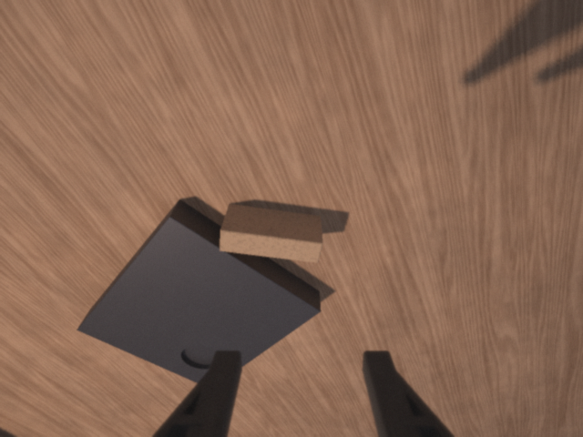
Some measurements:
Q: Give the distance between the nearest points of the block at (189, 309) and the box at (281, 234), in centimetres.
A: roughly 0.8 centimeters
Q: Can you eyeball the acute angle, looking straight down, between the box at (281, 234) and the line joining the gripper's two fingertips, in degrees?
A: roughly 10 deg
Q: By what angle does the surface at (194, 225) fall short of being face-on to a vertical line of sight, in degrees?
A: roughly 89 deg
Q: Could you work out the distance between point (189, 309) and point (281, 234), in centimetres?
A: roughly 14.7 centimeters
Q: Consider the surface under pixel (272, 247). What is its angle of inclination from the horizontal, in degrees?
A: roughly 0 deg
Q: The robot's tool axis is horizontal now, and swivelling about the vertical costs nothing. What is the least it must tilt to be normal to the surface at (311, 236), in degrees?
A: roughly 0 deg
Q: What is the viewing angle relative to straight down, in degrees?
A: roughly 34 deg
